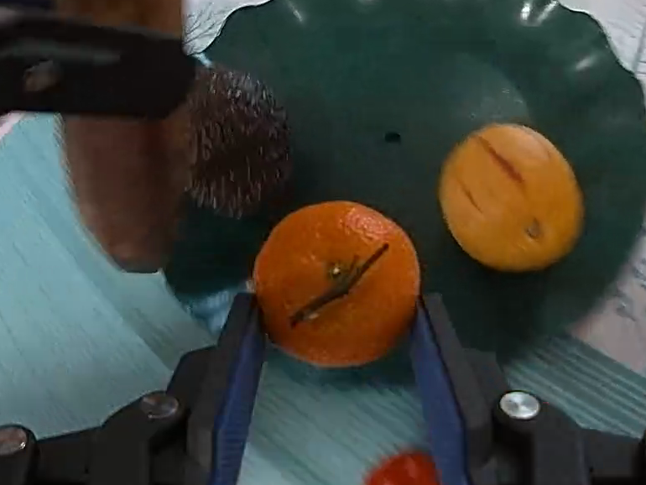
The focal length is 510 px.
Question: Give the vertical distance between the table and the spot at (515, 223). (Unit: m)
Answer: It's 0.045 meters up.

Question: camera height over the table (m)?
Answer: It's 0.202 meters up.

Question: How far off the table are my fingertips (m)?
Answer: The drop is 0.076 meters.

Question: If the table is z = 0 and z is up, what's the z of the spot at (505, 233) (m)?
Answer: Its height is 0.041 meters.

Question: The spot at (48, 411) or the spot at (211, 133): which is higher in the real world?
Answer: It's the spot at (211, 133).

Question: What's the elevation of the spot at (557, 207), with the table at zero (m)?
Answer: It's 0.044 meters up.

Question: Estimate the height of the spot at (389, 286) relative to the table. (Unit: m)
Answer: It's 0.099 meters up.

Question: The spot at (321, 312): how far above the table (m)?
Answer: Its height is 0.101 meters.

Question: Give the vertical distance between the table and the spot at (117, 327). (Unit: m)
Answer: It's 0.000 meters up.

